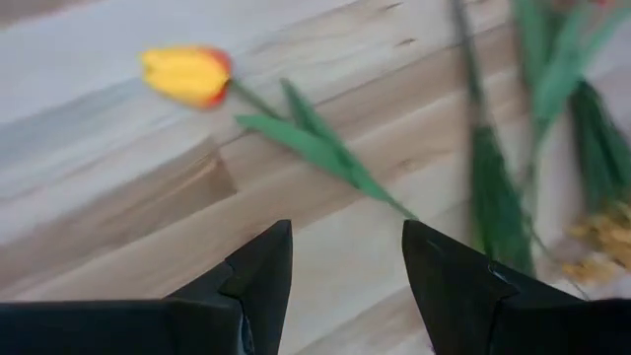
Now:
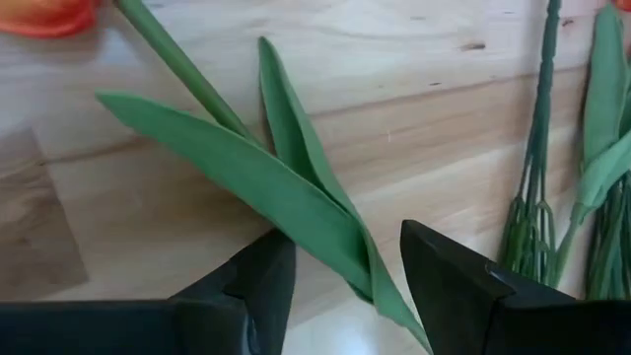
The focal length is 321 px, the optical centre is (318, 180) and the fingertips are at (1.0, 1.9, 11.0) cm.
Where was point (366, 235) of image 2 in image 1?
[349, 153]
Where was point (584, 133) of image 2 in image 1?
[525, 66]
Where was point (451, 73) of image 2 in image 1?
[393, 62]
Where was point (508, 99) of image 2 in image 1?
[443, 63]
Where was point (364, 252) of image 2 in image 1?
[346, 162]
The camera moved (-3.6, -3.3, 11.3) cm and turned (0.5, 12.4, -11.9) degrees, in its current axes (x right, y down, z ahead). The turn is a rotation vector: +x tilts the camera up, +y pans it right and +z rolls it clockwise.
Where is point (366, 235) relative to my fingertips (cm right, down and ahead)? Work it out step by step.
Match in image 1: (349, 153)
Lens distortion: small
Corrected for the turn = (349, 153) rotated by (-0.5, -12.4, 11.9) degrees = (284, 156)
Parallax in x = 284 − 366 = -82 px
Pixels from centre = 284 − 318 = -34 px
Depth = (focal length × move right − pixels from centre × move ahead) / parallax = (321 × (-3.6) − (-34) × 11.3) / (-82) = (-1155.6 − (-384.2)) / (-82) = -771.4 / (-82) = 9.4 cm
Right of the camera = (x − centre x) × depth / focal length = (366 − 318) × 9.4 / 321 = 1.4 cm
Down from the camera = (y − centre y) × depth / focal length = (235 − 180) × 9.4 / 321 = 1.6 cm
Offset = (right, down, depth) − fingertips = (1.4, 1.6, 9.4) − (1.0, 1.9, 11.0) = (0.4, -0.3, -1.6) cm
Between the fingers? yes
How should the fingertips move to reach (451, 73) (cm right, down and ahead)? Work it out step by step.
Match in image 1: (393, 62)
Lens distortion: small
Corrected for the turn = (393, 62) rotated by (-0.5, -12.4, 11.9) degrees = (344, 79)
Parallax in x = 344 − 451 = -107 px
Pixels from centre = 344 − 318 = 26 px
Depth = (focal length × move right − pixels from centre × move ahead) / parallax = (321 × (-3.6) − 26 × 11.3) / (-107) = (-1155.6 − 293.8) / (-107) = -1449.4 / (-107) = 13.5 cm
Right of the camera = (x − centre x) × depth / focal length = (451 − 318) × 13.5 / 321 = 5.6 cm
Down from the camera = (y − centre y) × depth / focal length = (73 − 180) × 13.5 / 321 = -4.5 cm
Offset = (right, down, depth) − fingertips = (5.6, -4.5, 13.5) − (1.0, 1.9, 11.0) = (4.6, -6.4, 2.5) cm
Between the fingers? no
